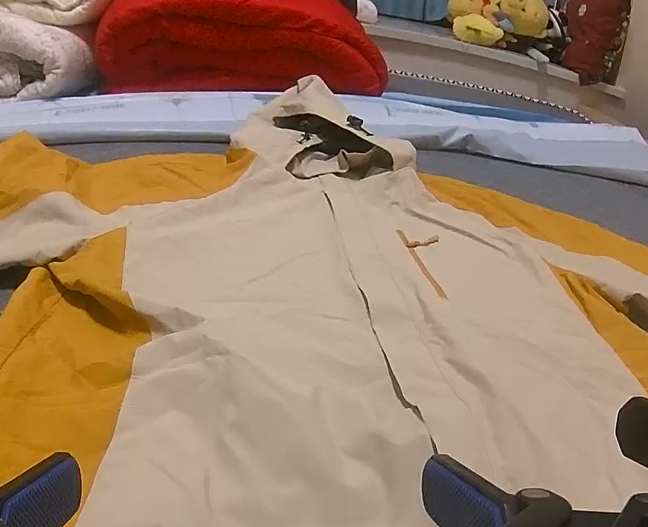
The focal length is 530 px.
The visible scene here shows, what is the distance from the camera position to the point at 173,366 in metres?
0.334

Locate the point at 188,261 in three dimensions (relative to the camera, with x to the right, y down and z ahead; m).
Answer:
(-0.122, -0.003, 0.463)

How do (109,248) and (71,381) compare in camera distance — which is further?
(109,248)

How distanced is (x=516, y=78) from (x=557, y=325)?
52.61 inches

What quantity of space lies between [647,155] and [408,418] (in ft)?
3.681

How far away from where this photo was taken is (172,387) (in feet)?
1.057

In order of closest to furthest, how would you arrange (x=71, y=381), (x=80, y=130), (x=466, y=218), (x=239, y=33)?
(x=71, y=381) < (x=466, y=218) < (x=80, y=130) < (x=239, y=33)

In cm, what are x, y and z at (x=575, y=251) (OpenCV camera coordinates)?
(32.7, -2.4, 62.9)

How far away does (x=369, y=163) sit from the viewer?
705mm

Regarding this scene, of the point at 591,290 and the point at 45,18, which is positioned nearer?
the point at 591,290

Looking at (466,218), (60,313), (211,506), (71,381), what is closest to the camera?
(211,506)

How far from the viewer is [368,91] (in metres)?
1.055

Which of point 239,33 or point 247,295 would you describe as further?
point 239,33

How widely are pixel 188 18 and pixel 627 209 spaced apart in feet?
2.903

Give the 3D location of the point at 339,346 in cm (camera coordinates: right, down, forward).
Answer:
(1.2, 6.2, 39.4)

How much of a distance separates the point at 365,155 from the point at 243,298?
1.123ft

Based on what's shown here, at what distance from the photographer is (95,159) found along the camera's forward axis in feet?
2.346

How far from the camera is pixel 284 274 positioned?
0.474m

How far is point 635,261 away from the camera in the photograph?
25.39 inches

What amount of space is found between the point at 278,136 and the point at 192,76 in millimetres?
391

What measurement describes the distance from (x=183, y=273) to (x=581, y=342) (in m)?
0.369

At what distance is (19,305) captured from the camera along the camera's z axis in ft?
1.196

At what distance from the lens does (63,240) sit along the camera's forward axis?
43.7 centimetres
